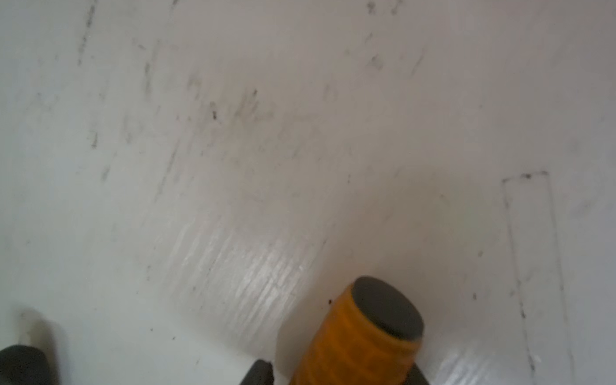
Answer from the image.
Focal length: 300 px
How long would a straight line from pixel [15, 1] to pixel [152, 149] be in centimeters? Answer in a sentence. The actual distance between pixel [15, 1] and pixel [152, 149] is close to 6.0 cm.
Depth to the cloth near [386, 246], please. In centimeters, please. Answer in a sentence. I can't find the cloth in this picture.
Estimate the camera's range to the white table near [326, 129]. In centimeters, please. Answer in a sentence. In this image, the depth of the white table near [326, 129] is roughly 8.7 cm.
